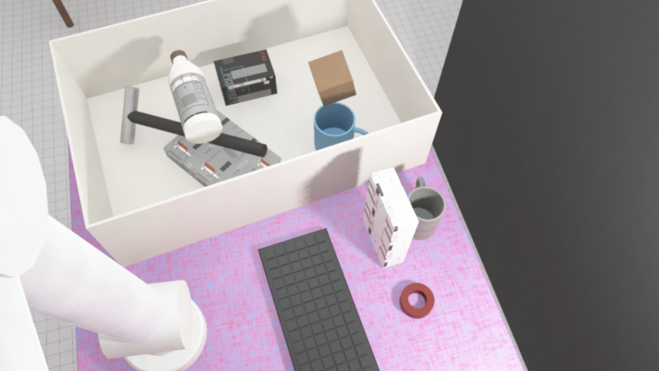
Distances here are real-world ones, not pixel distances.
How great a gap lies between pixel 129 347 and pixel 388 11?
5.698 ft

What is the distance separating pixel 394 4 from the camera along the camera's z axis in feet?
7.07

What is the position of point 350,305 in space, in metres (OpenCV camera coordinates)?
(0.036, 0.204, 0.918)

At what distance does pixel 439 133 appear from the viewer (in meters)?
1.75

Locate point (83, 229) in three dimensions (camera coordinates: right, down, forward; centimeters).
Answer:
(-45.2, 8.0, 99.3)

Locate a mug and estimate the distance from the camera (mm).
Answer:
[334,124], 1091 mm

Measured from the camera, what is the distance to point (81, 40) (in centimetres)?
100.4

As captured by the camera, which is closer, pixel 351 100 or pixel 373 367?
pixel 373 367

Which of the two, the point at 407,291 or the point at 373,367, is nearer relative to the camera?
the point at 373,367

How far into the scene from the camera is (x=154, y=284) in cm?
80.3

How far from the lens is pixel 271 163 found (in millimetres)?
1024

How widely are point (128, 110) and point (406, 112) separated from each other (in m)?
0.54

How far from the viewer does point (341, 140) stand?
3.308 ft

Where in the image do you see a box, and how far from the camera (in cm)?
(389, 217), 82.2 cm

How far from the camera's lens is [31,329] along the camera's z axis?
0.35 m

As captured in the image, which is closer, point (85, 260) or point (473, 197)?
point (85, 260)

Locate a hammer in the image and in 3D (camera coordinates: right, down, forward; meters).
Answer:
[174, 127], at (-0.289, -0.109, 1.006)

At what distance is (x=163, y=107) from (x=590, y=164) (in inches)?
33.61

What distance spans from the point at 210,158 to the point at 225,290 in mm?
254

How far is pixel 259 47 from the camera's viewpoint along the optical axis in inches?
46.95
